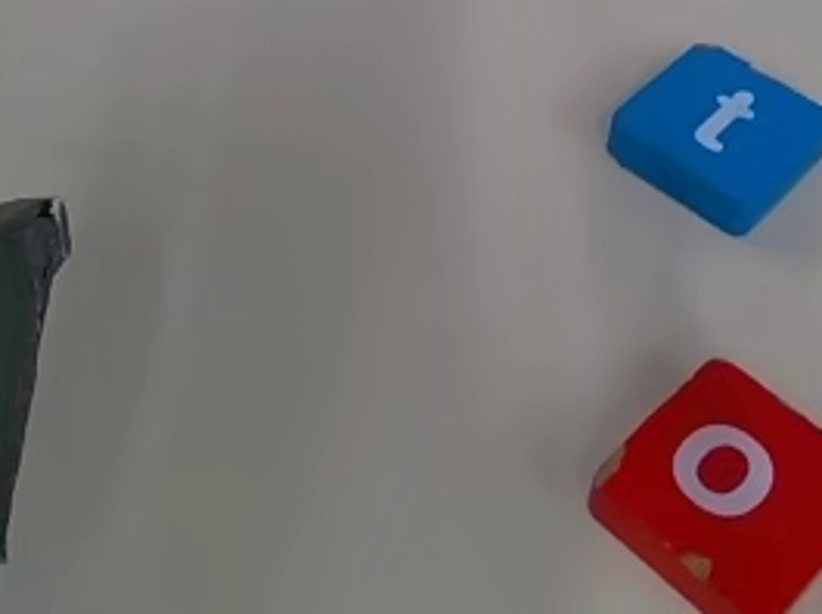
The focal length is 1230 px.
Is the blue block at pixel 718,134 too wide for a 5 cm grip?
No.

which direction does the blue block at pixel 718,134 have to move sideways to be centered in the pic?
Left.

